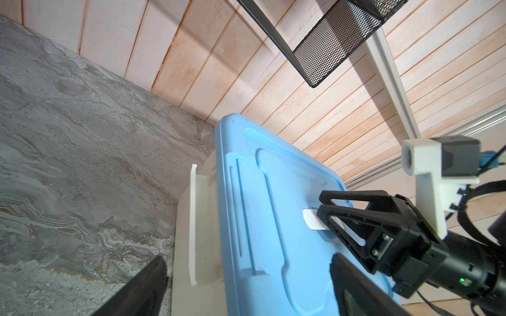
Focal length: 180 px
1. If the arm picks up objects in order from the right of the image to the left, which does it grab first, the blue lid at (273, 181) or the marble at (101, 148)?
the blue lid
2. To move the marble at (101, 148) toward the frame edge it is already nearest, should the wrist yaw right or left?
right
